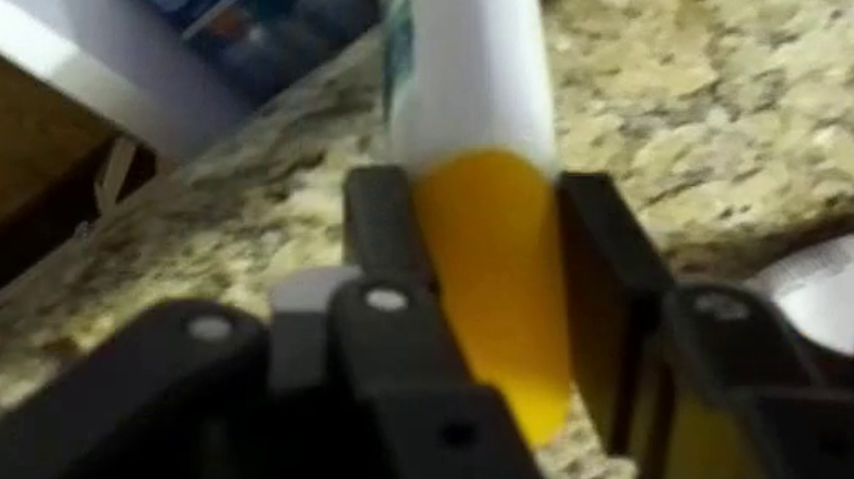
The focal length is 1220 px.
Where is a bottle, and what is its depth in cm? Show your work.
Location: (470, 103)
Opposite edges: (383, 93), (547, 79)
Size in pixels = sqrt((547 - 383)^2 + (93 - 79)^2) = 165 px
Real size ≈ 2.5 cm
Depth = focal length * real size / size in pixels = 1220 * 2.5 / 165 = 18.5 cm
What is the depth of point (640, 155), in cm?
31.1
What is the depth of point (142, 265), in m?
0.344
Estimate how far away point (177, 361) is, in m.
0.113
